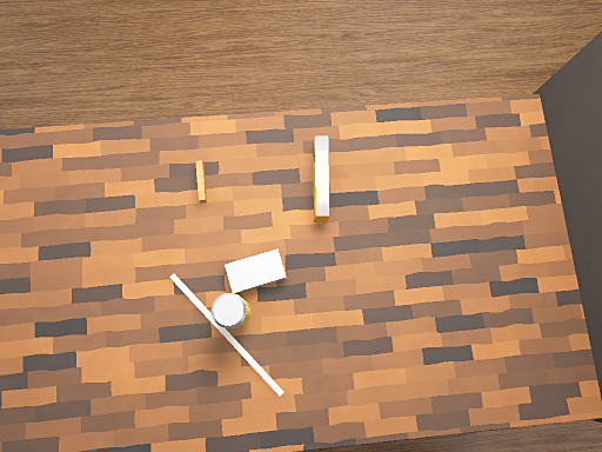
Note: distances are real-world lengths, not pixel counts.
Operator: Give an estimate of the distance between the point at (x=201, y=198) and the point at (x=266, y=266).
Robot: approximately 17 cm
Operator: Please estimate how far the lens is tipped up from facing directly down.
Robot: approximately 12 deg
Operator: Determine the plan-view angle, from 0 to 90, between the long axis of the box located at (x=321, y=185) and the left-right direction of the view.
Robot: approximately 90 deg
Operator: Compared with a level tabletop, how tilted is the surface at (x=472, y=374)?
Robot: approximately 0 deg
